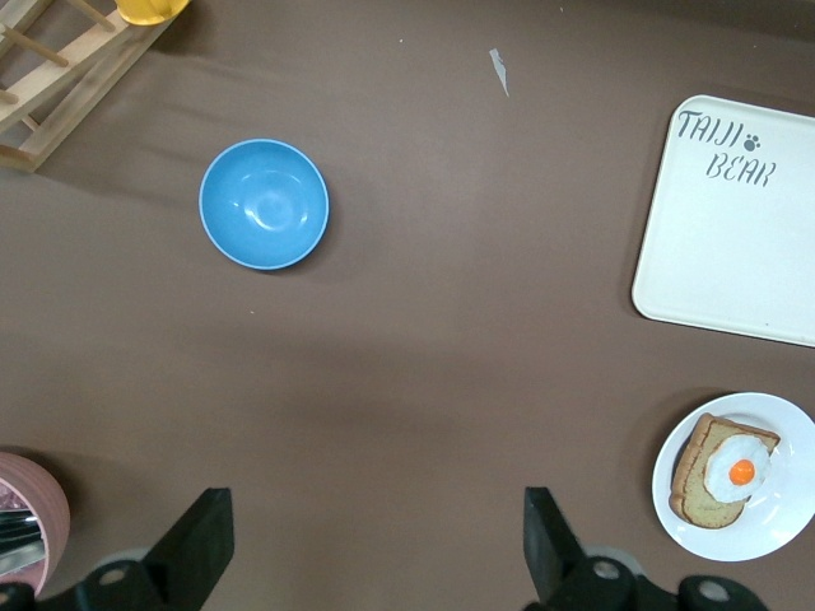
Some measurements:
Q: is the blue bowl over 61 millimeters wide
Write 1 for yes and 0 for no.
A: 1
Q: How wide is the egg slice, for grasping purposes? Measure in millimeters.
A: The egg slice: about 87 millimeters.
